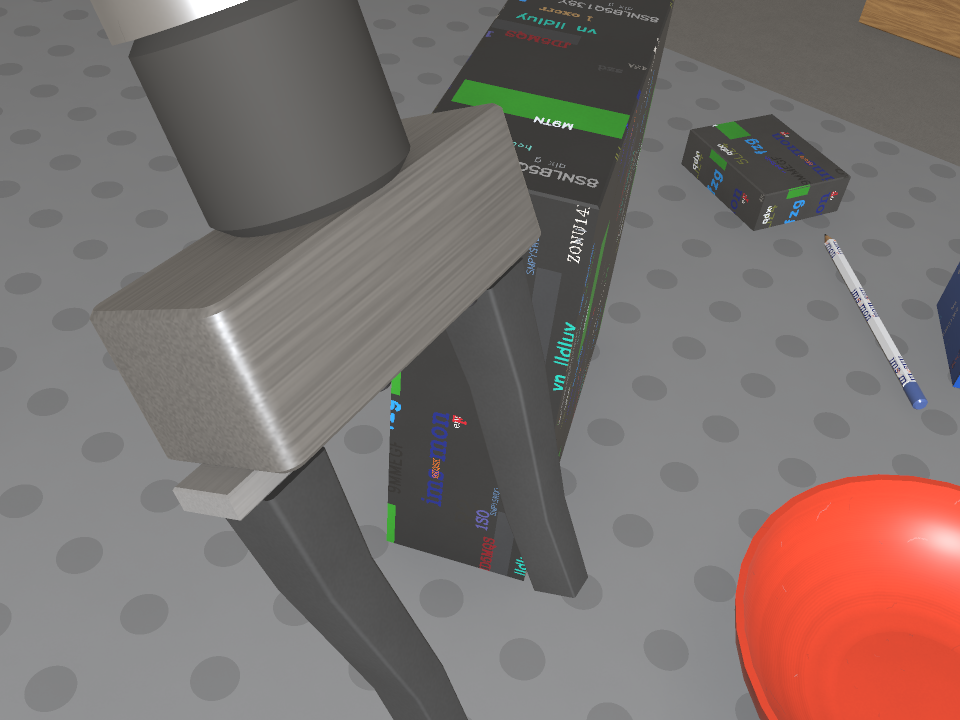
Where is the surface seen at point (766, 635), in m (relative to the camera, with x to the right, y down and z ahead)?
(0.113, 0.108, 0.382)

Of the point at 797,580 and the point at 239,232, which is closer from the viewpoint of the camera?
the point at 239,232

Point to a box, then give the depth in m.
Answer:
(764,171), 0.613 m

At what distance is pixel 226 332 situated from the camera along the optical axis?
0.531ft

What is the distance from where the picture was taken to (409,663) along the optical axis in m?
0.218

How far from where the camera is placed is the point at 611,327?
534 mm

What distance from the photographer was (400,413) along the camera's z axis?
362mm

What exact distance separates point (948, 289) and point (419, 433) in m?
0.356

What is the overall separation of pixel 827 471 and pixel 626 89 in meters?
0.233

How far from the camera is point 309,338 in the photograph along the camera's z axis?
0.176 m

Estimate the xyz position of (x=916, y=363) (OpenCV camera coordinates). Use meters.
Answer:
(0.240, 0.002, 0.534)

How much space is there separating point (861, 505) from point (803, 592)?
0.151ft

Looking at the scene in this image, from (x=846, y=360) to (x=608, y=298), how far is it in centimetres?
13.4

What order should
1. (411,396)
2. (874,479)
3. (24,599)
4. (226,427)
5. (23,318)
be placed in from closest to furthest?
(226,427) → (411,396) → (24,599) → (874,479) → (23,318)

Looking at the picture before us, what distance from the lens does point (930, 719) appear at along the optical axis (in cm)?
37.6

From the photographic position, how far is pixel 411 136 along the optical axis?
0.222m

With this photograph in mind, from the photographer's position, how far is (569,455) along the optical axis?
464 mm

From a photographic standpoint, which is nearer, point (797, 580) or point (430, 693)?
point (430, 693)
